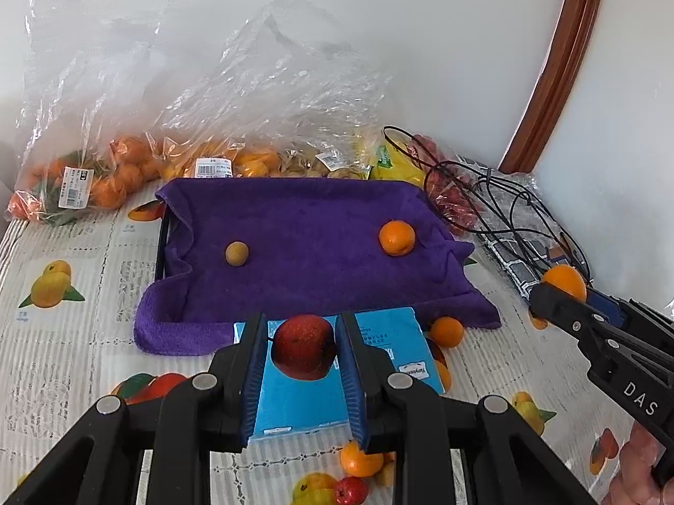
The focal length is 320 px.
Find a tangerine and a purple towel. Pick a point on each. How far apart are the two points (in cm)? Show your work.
Tangerine: at (396, 237), depth ~ 36.2 cm
Purple towel: at (306, 242), depth ~ 37.7 cm
Gap across the image ~ 10.5 cm
Depth gap = 37.7 - 36.2 = 1.5 cm
Straight-line distance = sqrt(gap across the image**2 + depth gap**2) = sqrt(10.5**2 + 1.5**2) = 10.6 cm
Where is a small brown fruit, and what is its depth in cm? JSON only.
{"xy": [236, 254], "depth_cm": 32.5}
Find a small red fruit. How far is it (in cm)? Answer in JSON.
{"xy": [350, 491], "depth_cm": 18.0}
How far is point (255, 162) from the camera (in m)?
0.402
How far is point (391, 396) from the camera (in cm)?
7.2
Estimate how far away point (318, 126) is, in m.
0.416
